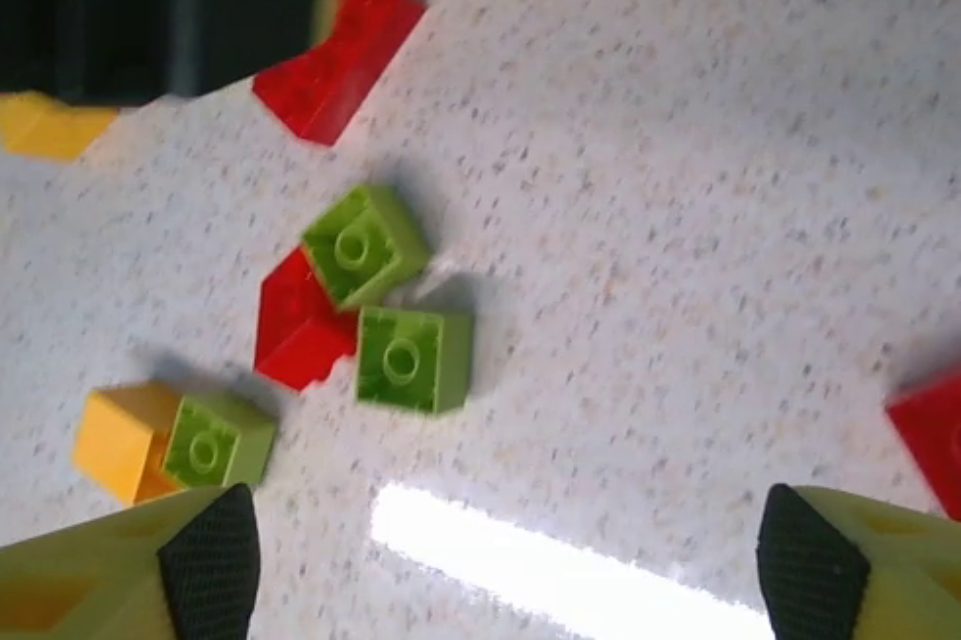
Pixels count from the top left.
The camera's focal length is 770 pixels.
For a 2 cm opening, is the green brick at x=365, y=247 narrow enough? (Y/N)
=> N
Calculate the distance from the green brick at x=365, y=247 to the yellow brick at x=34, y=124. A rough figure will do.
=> 18 cm
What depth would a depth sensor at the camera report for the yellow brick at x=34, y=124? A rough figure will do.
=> 32 cm
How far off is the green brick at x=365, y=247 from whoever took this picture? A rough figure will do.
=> 25 cm
